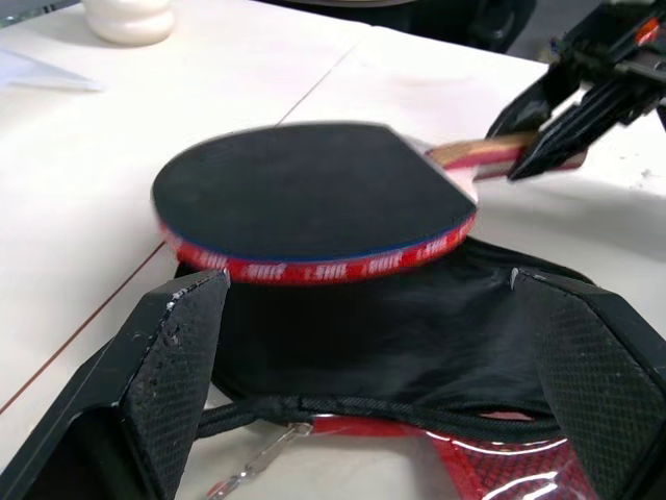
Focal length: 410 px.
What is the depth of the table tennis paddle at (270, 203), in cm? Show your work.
Actual size ≈ 14.2 cm
Endpoints: (154, 203), (474, 203)
Apparent size = 474 − 154 = 320 px
Distance from the camera = focal length × actual size / apparent size = 410 × 14.2 / 320 = 18.2 cm
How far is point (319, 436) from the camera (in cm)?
18.4
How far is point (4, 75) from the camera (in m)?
0.345
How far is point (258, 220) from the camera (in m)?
0.171
